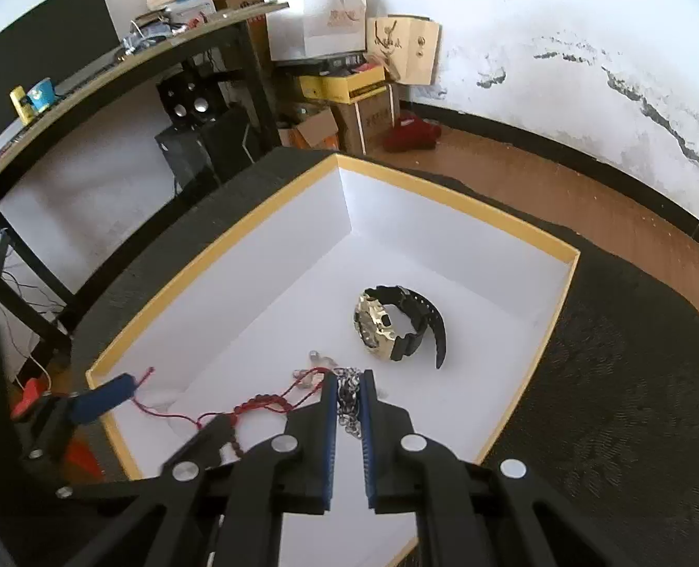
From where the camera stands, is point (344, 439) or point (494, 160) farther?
point (494, 160)

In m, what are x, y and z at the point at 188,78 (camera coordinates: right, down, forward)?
(-0.503, -0.660, 0.760)

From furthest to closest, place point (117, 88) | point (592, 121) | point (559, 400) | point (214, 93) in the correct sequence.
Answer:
point (592, 121), point (214, 93), point (117, 88), point (559, 400)

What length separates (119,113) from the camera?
840mm

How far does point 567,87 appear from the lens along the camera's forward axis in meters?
0.905

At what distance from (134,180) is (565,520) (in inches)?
56.39

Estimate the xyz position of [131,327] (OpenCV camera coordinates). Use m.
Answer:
(-0.172, 0.032, 0.207)

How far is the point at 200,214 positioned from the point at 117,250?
969 millimetres

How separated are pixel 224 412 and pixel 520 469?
266 mm

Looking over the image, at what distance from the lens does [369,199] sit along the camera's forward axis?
0.315 metres

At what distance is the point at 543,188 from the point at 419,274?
3.647ft

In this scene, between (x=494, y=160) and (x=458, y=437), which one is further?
(x=494, y=160)

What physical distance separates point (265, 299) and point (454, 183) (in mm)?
312

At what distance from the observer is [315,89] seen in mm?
1154

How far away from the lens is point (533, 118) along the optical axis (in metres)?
1.127

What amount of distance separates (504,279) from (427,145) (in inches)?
49.63

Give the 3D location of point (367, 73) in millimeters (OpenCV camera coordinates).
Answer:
(68, -828, 1052)

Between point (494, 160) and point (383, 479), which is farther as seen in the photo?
point (494, 160)

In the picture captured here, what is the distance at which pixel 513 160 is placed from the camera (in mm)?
1225

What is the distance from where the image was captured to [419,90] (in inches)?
55.24

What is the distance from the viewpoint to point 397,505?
60 millimetres

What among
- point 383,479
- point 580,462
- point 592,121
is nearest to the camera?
point 383,479

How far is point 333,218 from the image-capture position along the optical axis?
345mm
